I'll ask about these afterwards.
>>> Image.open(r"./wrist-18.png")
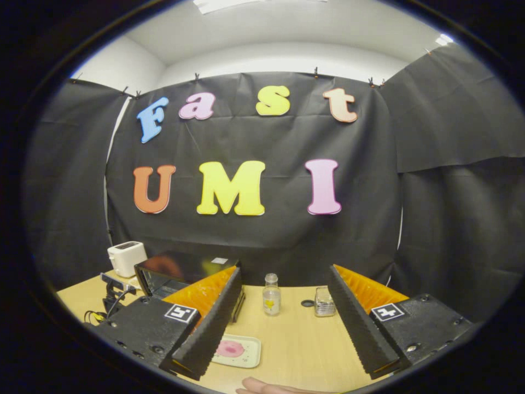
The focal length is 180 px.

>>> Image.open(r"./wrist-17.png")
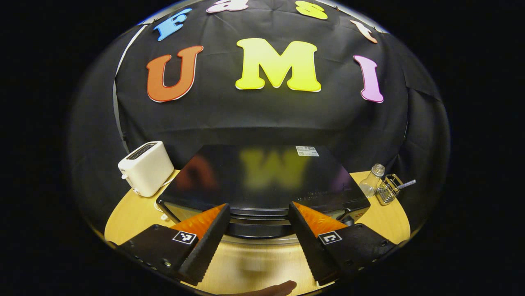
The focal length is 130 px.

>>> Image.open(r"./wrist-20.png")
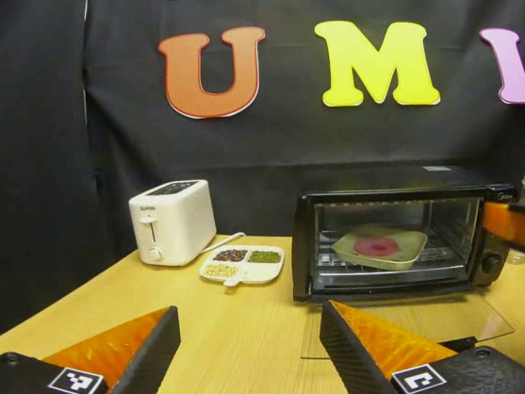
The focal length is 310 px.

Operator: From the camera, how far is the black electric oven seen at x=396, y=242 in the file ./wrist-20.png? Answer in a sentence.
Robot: It's roughly 0.501 m from the lens.
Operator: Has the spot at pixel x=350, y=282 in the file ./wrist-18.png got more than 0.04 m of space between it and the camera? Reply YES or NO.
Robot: YES
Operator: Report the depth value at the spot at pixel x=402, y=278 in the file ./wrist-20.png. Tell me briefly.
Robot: Roughly 0.422 m from the viewpoint.
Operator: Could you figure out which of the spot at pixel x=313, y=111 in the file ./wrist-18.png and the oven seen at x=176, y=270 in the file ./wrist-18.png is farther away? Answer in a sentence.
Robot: The spot at pixel x=313, y=111 in the file ./wrist-18.png is further.
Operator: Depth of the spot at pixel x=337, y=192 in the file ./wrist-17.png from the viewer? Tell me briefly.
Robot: Depth: 0.158 m.
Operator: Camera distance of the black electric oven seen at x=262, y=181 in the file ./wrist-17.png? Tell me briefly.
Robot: 0.190 m from the camera.
